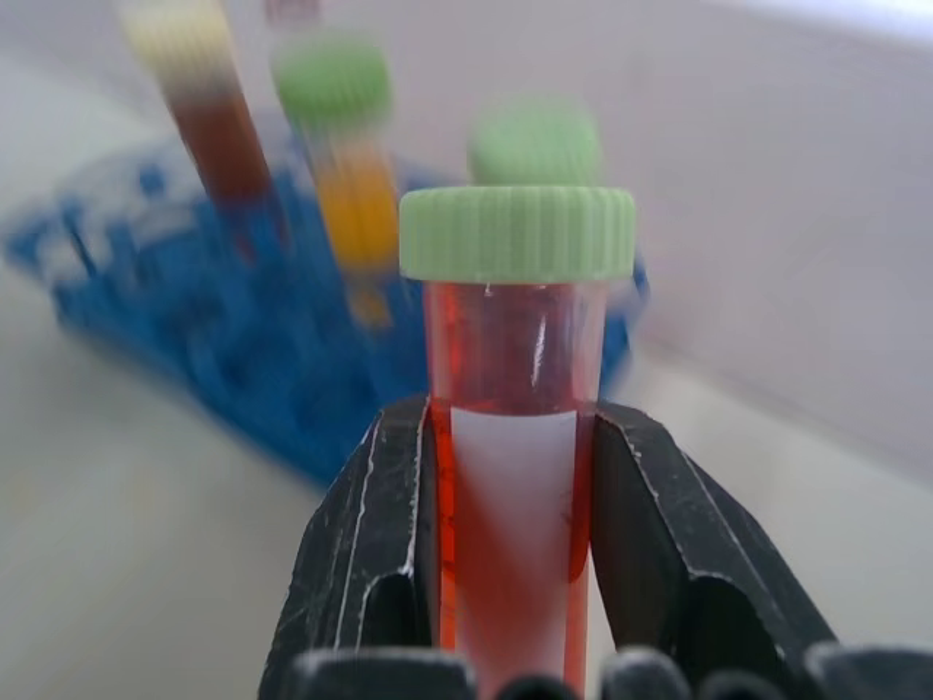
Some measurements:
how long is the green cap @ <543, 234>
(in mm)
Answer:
around 32 millimetres
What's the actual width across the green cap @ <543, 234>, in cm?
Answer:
around 1.2 centimetres
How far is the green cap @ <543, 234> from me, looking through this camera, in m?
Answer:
around 0.072 metres
